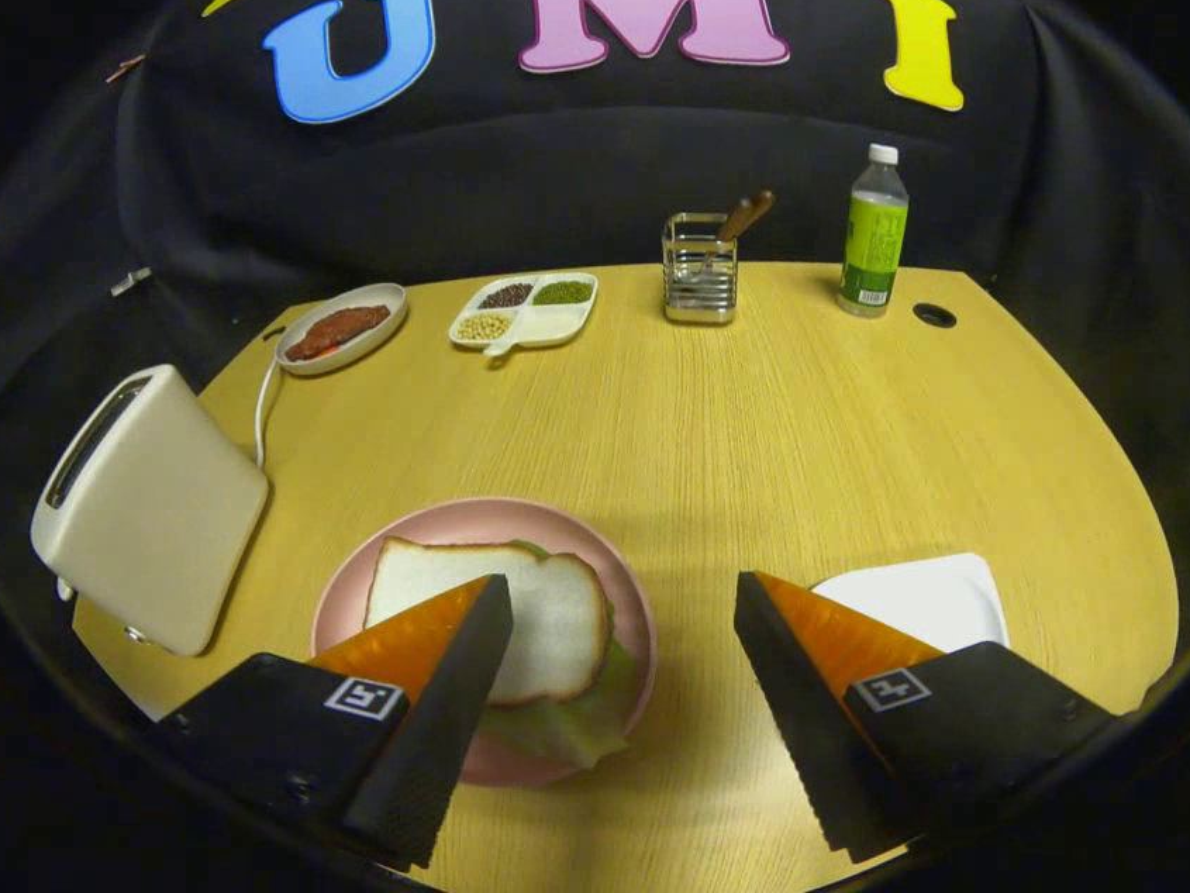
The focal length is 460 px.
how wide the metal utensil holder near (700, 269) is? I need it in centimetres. about 7.6 cm
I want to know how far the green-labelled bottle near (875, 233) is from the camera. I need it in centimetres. about 38.5 cm
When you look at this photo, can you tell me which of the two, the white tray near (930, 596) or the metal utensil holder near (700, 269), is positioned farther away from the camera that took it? the metal utensil holder
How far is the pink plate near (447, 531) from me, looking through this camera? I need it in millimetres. about 266 mm
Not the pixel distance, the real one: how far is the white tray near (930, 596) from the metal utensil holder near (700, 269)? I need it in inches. about 14.9 in
